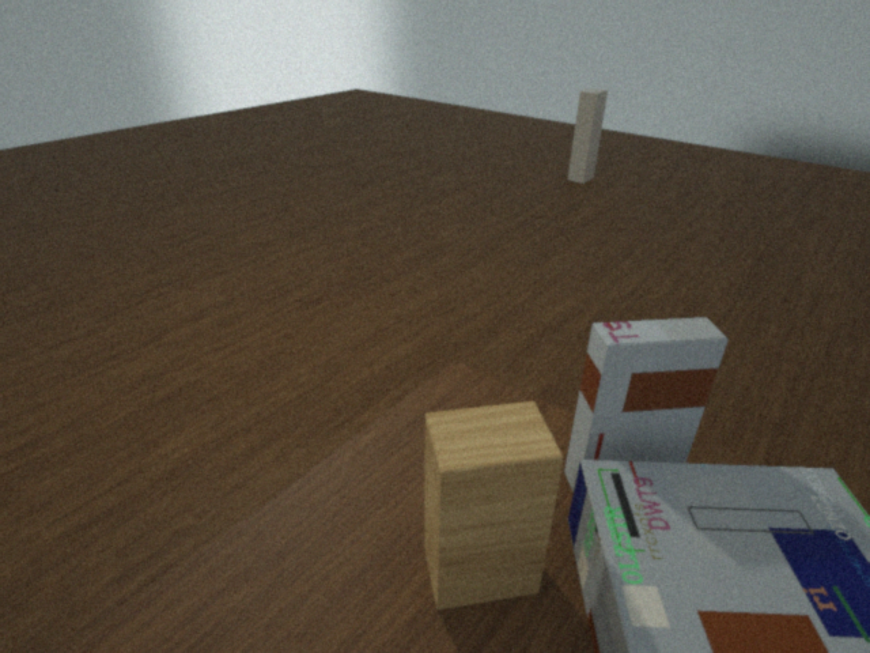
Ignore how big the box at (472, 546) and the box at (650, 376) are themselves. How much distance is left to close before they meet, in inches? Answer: 1.8 inches
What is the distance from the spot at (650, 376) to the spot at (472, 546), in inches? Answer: 4.9 inches
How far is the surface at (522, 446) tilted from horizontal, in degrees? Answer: 0°
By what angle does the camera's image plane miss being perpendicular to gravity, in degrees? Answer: 58°
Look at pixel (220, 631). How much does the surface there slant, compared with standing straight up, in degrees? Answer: 90°
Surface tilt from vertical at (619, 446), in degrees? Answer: 0°
